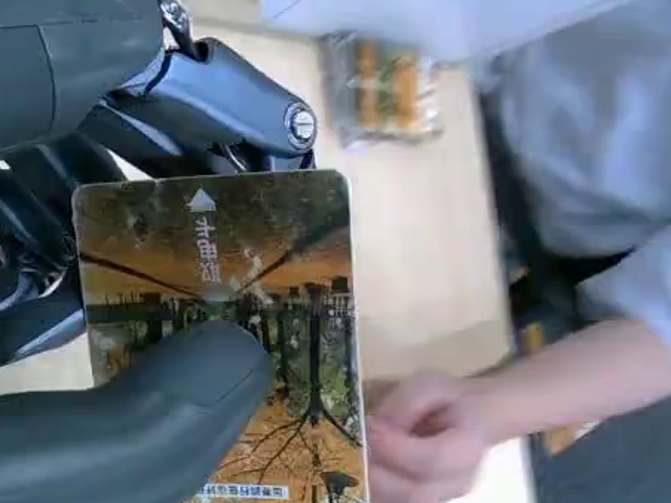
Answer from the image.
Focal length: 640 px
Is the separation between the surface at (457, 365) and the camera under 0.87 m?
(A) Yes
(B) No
(A)
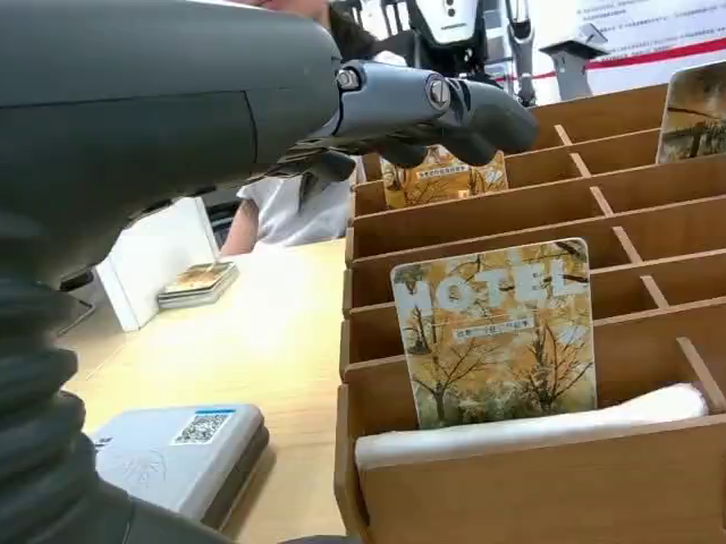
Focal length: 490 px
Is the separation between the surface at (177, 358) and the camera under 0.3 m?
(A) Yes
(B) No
(B)
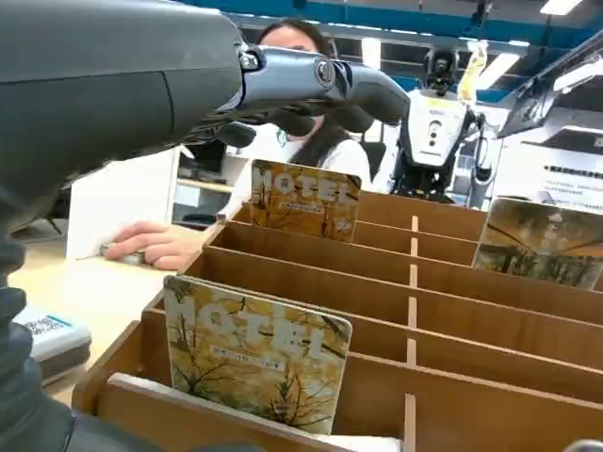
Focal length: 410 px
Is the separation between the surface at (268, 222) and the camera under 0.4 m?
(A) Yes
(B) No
(A)
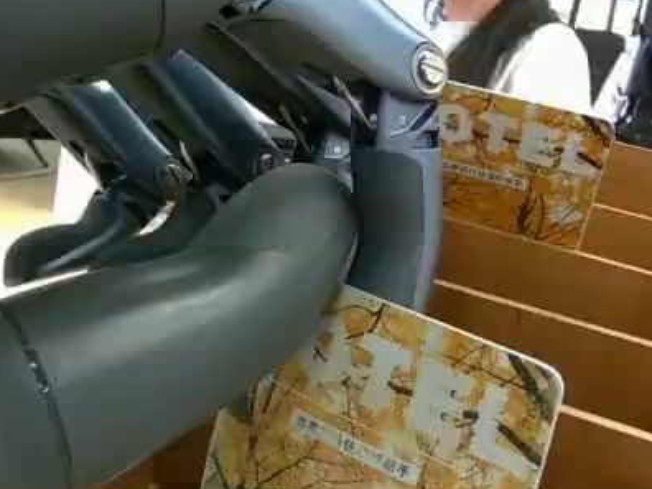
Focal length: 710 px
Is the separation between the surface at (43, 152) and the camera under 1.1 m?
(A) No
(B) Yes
(B)
